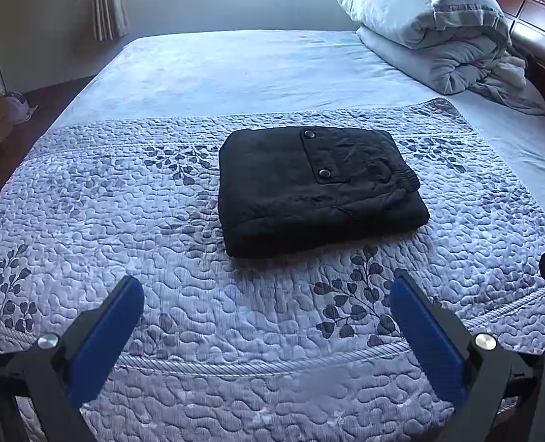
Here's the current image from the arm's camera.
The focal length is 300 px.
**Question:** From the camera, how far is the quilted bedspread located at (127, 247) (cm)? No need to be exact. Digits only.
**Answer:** 44

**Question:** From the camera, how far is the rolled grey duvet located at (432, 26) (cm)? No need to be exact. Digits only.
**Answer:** 81

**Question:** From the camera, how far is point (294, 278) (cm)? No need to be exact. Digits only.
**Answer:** 42

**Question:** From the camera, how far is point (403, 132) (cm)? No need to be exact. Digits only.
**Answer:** 72

